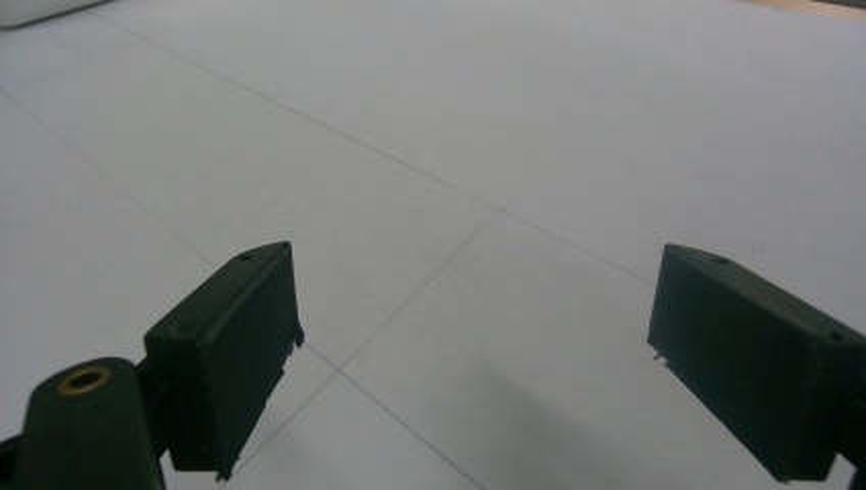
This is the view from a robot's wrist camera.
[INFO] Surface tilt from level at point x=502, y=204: 0°
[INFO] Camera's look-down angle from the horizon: 48°
